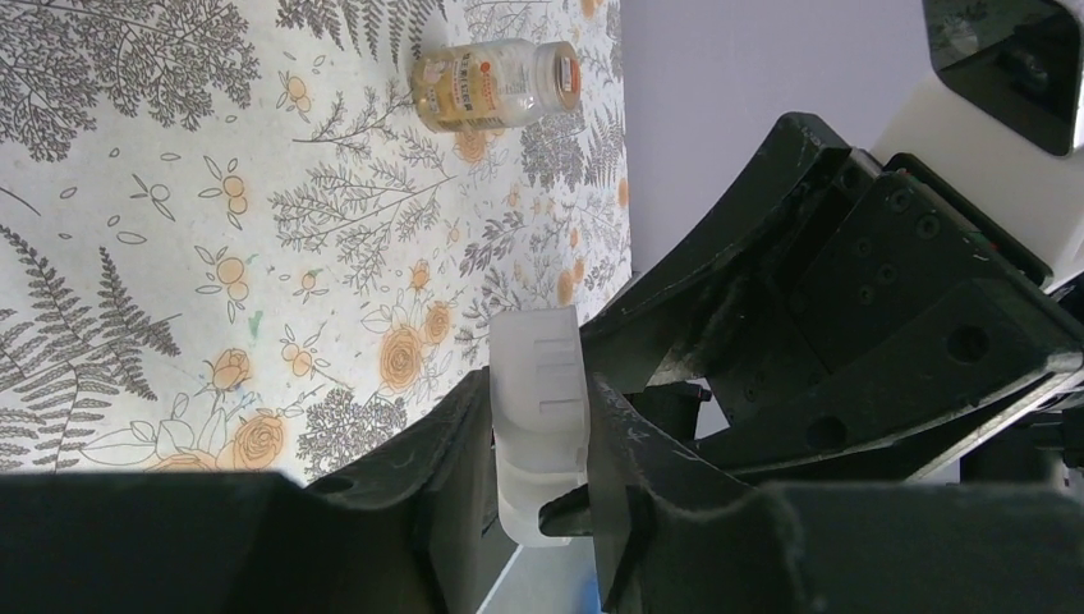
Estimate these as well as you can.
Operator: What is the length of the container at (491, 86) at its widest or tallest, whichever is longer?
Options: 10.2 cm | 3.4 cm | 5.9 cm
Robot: 10.2 cm
